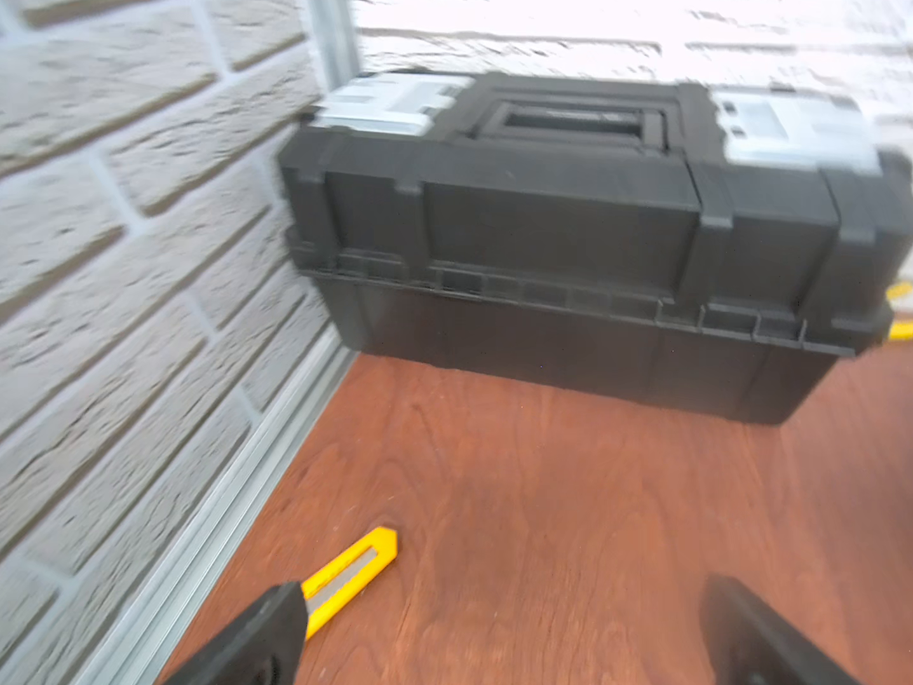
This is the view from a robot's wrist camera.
Please check if the black toolbox at x=565, y=223's width goes beyond 50 centimetres. Reply YES or NO.

NO.

How far would I have to move to get from the yellow utility knife at x=355, y=574 to the black toolbox at x=565, y=223 in a straight line (centimetres)?

25.1

longest dimension the black toolbox at x=565, y=223
Give it in centimetres.

39.4

